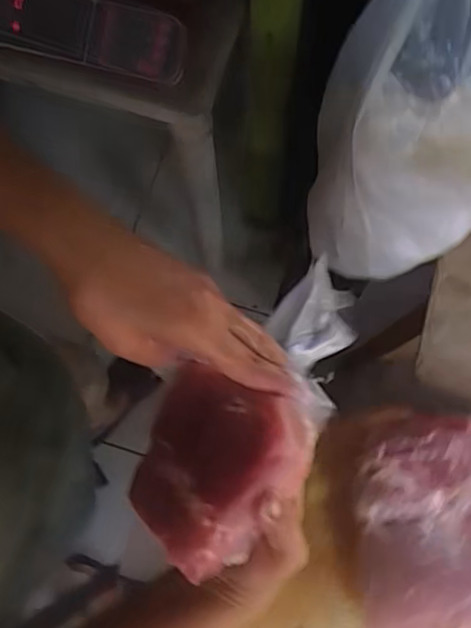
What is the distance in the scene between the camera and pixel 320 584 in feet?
1.933

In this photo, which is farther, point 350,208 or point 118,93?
point 118,93

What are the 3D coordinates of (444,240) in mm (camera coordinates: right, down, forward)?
(196, -69, 557)

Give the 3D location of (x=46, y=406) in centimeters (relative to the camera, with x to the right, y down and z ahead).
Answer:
(-15.6, 7.6, 50.6)

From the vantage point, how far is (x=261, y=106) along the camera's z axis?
102.8 cm

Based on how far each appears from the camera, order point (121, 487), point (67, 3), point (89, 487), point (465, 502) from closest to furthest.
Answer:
point (465, 502), point (89, 487), point (67, 3), point (121, 487)

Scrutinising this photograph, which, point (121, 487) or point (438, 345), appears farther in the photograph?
point (121, 487)

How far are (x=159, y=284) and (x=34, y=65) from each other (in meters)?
0.591

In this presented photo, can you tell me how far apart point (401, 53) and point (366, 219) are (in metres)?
0.174

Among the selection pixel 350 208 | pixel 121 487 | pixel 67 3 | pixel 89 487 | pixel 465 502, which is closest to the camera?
pixel 465 502

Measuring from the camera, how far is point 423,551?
1.593 ft

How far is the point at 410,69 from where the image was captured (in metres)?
0.593

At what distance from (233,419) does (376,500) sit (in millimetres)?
189

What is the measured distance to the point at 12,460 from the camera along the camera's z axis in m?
0.401

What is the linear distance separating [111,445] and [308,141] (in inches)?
30.95

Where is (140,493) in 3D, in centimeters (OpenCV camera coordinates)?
(-6.2, 11.6, 39.9)

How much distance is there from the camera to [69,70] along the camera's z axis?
79.1cm

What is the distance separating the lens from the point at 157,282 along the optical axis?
35.9 centimetres

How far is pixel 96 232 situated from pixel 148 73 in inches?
19.34

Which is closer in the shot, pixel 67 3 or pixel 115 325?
pixel 115 325

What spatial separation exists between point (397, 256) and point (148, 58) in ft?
1.374

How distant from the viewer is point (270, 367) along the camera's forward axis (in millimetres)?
380

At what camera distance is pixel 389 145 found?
52.3cm
